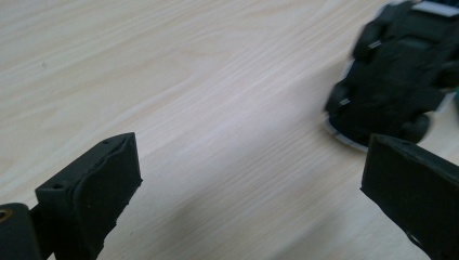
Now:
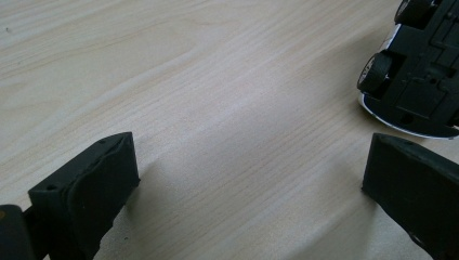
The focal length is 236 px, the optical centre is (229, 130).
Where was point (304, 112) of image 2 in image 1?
[280, 130]
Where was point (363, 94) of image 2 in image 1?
[328, 116]
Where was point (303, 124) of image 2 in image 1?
[279, 141]
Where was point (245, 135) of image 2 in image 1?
[229, 151]
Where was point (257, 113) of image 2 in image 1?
[240, 131]
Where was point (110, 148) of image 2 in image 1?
on the gripper
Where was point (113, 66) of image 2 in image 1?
[124, 93]
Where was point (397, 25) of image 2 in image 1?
[353, 60]
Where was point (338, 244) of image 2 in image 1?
[301, 241]
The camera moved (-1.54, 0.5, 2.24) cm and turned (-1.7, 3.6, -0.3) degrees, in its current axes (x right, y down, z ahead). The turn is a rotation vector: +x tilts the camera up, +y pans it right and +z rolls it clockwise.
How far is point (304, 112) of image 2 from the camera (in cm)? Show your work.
Match in image 1: (280, 130)
Lens distortion: small
With the camera's turn undone = (280, 130) rotated by (1.7, -3.6, 0.3) degrees = (265, 123)
Shift in x = 265 - 304 = -39 px
Pixels from centre = 265 - 229 = 36 px
Depth = (focal length * move right - pixels from centre * move ahead) / shift = (236 * (-1.54) - 36 * 2.24) / (-39) = (-363.44 - 80.64) / (-39) = -444.08 / (-39) = 11.4 cm
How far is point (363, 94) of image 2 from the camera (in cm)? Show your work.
Match in image 1: (328, 116)
Lens distortion: small
With the camera's turn undone = (328, 116) rotated by (1.7, -3.6, 0.3) degrees = (311, 110)
Shift in x = 311 - 363 = -52 px
Pixels from centre = 311 - 229 = 82 px
Depth = (focal length * move right - pixels from centre * move ahead) / shift = (236 * (-1.54) - 82 * 2.24) / (-52) = (-363.44 - 183.68) / (-52) = -547.12 / (-52) = 10.5 cm
